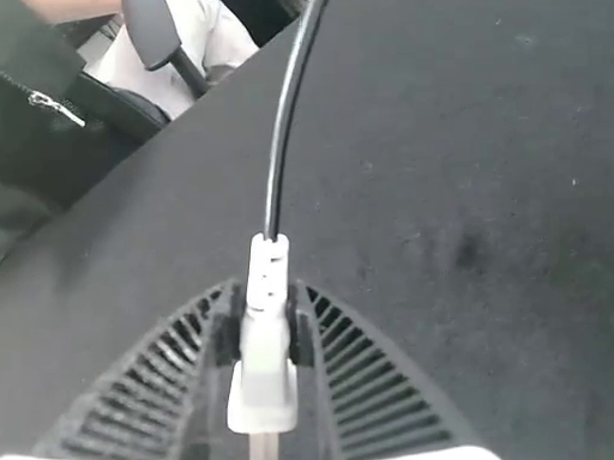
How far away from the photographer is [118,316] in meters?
0.349

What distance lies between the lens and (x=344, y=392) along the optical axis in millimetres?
96

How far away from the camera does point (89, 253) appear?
404 millimetres

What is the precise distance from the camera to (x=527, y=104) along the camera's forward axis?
0.249m

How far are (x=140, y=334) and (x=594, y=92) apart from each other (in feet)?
0.885

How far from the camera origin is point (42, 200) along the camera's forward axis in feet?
1.538

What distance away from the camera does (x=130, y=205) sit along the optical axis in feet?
1.318

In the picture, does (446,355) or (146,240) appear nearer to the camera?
(446,355)

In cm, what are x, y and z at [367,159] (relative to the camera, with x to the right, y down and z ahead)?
(3.2, -3.7, 28.9)

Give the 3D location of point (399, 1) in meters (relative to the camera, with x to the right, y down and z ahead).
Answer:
(0.056, -0.139, 0.332)

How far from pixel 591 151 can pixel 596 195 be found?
21mm

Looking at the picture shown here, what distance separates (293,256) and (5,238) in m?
0.315

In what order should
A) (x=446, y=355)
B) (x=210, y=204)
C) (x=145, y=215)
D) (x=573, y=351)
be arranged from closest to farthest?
(x=573, y=351), (x=446, y=355), (x=210, y=204), (x=145, y=215)

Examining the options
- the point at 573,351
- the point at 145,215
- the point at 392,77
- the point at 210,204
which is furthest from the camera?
the point at 145,215

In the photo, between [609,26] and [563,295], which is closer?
[563,295]

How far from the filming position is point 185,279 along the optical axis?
0.328 m

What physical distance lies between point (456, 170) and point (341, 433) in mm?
188

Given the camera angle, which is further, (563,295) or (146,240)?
(146,240)

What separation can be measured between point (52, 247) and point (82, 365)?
0.135 m

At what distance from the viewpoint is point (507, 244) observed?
223mm

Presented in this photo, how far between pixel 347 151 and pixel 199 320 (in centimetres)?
19.9

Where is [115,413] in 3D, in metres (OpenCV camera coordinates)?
(-0.031, 0.030, 0.089)

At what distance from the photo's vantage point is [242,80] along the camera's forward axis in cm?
39.1
